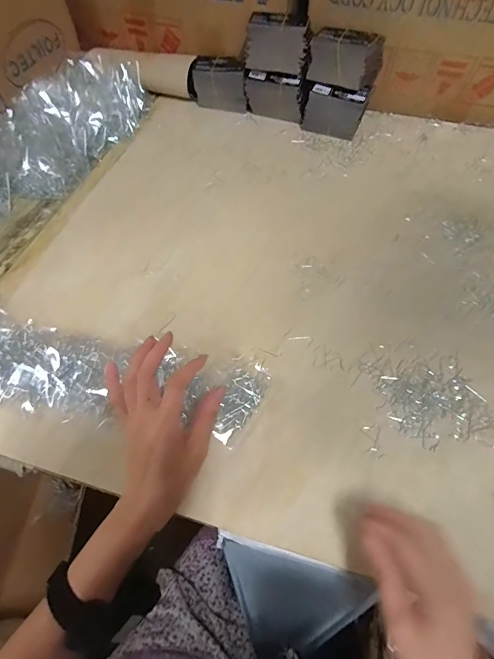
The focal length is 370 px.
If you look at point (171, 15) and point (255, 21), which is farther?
point (171, 15)

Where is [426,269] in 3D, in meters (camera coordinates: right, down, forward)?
(0.251, -0.084, 0.517)

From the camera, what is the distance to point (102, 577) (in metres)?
0.301

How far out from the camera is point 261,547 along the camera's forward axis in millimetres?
345

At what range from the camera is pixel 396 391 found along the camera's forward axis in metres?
0.419

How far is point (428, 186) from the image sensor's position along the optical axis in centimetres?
60.5

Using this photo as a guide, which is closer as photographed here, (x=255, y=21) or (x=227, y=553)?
(x=227, y=553)

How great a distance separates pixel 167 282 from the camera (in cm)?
49.2

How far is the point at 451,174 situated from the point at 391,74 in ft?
0.749

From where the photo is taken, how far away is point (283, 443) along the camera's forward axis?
38.8 cm

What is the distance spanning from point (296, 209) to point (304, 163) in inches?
4.47

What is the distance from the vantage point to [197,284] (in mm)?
496

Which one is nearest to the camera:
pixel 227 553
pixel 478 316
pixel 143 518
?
pixel 143 518

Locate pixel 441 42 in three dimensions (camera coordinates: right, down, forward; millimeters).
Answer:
(326, -481, 622)

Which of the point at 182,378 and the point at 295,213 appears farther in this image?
the point at 295,213

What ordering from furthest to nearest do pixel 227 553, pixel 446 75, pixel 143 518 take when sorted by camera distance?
pixel 446 75 → pixel 227 553 → pixel 143 518

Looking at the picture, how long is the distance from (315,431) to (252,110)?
0.623 m

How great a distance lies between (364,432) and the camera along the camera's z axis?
394 mm

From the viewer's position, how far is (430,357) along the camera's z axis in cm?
44.1

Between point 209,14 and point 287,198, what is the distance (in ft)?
1.324

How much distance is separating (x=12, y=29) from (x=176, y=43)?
29.1 cm

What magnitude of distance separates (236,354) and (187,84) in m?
0.578

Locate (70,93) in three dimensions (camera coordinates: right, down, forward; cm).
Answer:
(-31.4, -41.9, 65.7)
